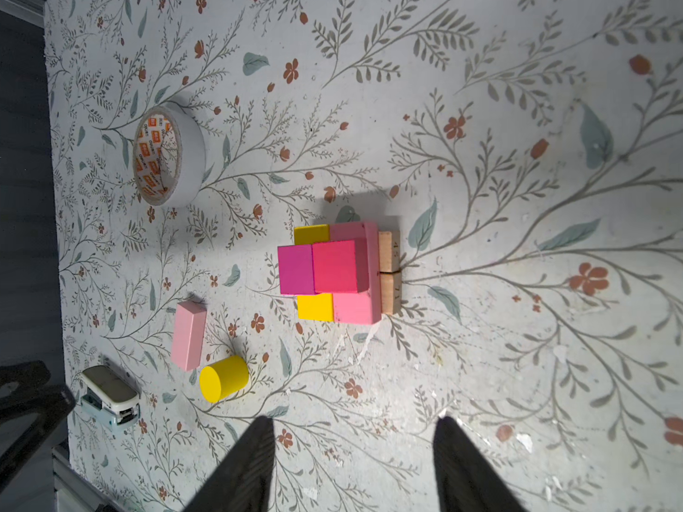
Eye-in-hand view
Let me know the depth of the surface at column 81, row 439. In cm, please. 50.9 cm.
How far apart, point to point, are the surface at column 304, row 87 and the white stapler at column 112, row 400 in cm? 40.2 cm.
Work out how far the surface at column 294, row 121 is from the camera's viewpoint. In cm, please. 25.1 cm.
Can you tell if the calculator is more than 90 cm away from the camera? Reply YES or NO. Not found.
Nearer to camera: the pink bar at column 188, row 335, or the surface at column 395, row 237? The surface at column 395, row 237.
I wonder if the surface at column 357, row 425 is further away from the camera than the tape roll. Reply YES or NO. NO.
I'd like the distance from the camera to the yellow cylinder. In cm, please. 27.4 cm.
